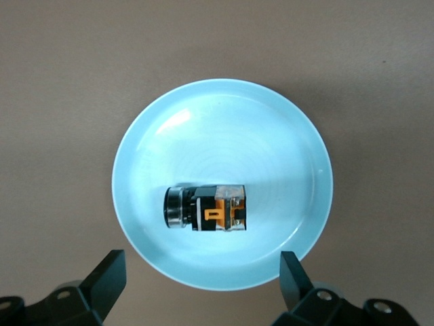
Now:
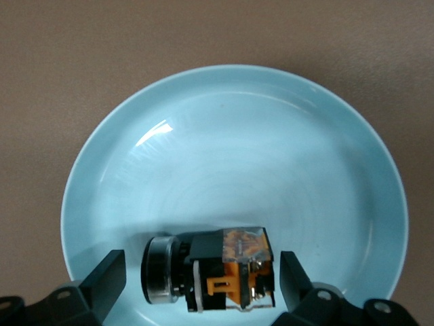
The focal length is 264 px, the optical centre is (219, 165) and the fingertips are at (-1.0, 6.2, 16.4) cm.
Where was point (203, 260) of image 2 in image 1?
[203, 197]
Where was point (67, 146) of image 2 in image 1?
[116, 125]
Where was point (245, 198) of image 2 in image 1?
[232, 165]
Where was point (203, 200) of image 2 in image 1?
[204, 165]
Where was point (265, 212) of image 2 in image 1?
[245, 175]
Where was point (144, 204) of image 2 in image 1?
[165, 166]
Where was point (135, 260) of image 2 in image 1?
[160, 199]
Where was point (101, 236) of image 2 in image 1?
[136, 187]
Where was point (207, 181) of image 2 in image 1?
[208, 153]
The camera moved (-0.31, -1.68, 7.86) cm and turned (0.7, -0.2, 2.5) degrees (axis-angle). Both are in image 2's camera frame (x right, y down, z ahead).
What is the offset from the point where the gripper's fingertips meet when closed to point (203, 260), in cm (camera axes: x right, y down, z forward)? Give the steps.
Same point in image 1: (203, 197)
Lens distortion: small
Corrected for the turn = (203, 197) rotated by (-0.7, 0.2, -2.5) degrees = (205, 201)
Parallax in y = 201 - 260 = -59 px
Pixels from centre = 201 - 165 = 36 px
Depth = (focal length × move down - pixels from centre × move ahead) / parallax = (264 × (-1.68) - 36 × 7.86) / (-59) = (-443.52 - 282.96) / (-59) = -726.48 / (-59) = 12.3 cm
Right of the camera = (x - centre x) × depth / focal length = (203 - 219) × 12.3 / 264 = -0.7 cm
Down from the camera = (y - centre y) × depth / focal length = (260 - 165) × 12.3 / 264 = 4.4 cm
From the fingertips = (right, down, depth) - fingertips = (-0.7, 4.4, 12.3) - (-1.0, 6.2, 16.4) = (0.3, -1.8, -4.1) cm
Would closing now pinch that exact spot? no
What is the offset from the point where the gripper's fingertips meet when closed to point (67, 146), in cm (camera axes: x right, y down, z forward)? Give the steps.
Same point in image 1: (116, 125)
Lens distortion: small
Corrected for the turn = (116, 125) rotated by (-0.7, 0.2, -2.5) degrees = (116, 133)
Parallax in x = 116 - 67 = 49 px
Pixels from centre = 116 - 219 = -103 px
Depth = (focal length × move right - pixels from centre × move ahead) / parallax = (264 × (-0.31) - (-103) × 7.86) / 49 = (-81.84 - (-809.58)) / 49 = 727.74 / 49 = 14.9 cm
Right of the camera = (x - centre x) × depth / focal length = (67 - 219) × 14.9 / 264 = -8.6 cm
Down from the camera = (y - centre y) × depth / focal length = (146 - 165) × 14.9 / 264 = -1.1 cm
From the fingertips = (right, down, depth) - fingertips = (-8.6, -1.1, 14.9) - (-1.0, 6.2, 16.4) = (-7.6, -7.3, -1.5) cm
Would closing now pinch that exact spot? no
